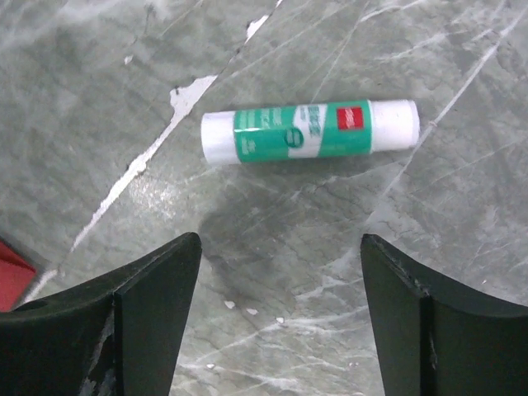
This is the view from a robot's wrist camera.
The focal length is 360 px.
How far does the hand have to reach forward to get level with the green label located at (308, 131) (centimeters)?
1.9 centimeters
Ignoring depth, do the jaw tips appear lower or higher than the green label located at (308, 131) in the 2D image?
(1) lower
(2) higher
(1)
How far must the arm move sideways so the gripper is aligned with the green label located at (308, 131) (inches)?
right: 0.4 inches
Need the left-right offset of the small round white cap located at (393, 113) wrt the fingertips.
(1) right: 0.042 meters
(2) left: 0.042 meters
(1)
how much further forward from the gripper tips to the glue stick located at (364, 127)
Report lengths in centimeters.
2.1 centimeters
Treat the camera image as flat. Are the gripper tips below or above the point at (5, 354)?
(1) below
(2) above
(2)
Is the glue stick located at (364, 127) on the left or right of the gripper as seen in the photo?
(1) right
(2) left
(1)
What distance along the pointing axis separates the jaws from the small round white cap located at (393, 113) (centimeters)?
2.6 centimeters
